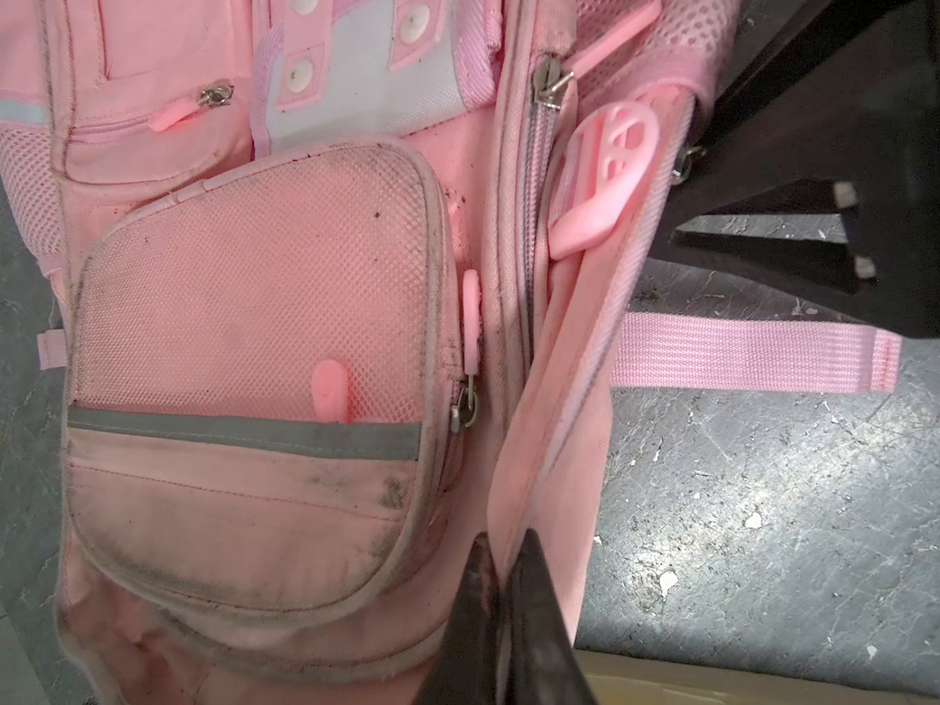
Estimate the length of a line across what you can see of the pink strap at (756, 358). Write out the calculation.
Real size ~ 3.0 cm
Edge pixels: (756, 390), (758, 321)
Size in the image = sqrt((758 - 756)**2 + (390 - 321)**2) = 69 px
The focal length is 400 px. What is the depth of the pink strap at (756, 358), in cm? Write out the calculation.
Depth = focal length * real size / size in the image = 400 * 3.0 / 69 = 17.4 cm
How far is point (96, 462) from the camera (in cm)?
17.6
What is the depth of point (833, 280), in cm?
9.9
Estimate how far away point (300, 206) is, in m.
0.139
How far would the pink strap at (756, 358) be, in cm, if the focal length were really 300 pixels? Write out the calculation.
Depth = focal length * real size / size in the image = 300 * 3.0 / 69 = 13.0 cm
